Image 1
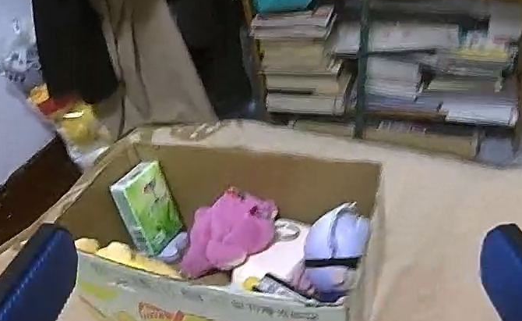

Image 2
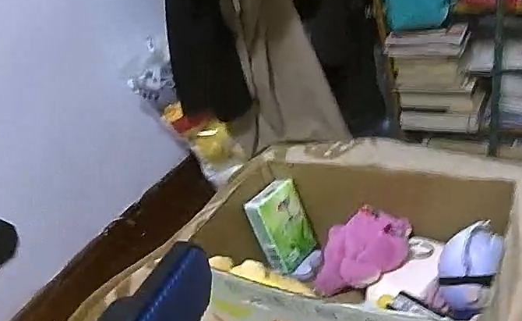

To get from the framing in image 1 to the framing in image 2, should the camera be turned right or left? left
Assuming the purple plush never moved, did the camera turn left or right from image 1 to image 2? left
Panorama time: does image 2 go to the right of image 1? no
